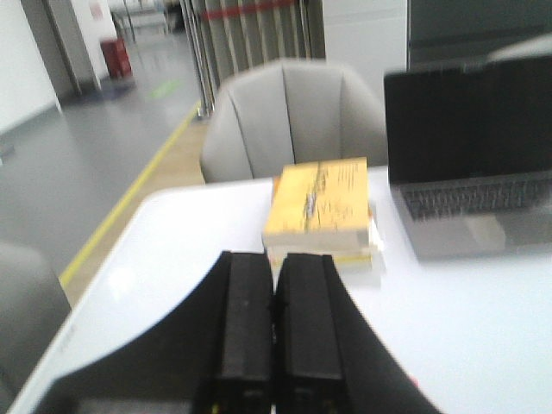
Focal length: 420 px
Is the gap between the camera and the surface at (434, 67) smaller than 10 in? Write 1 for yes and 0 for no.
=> 0
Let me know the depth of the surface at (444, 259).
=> about 22.8 in
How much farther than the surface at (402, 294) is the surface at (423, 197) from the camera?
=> about 6.8 in
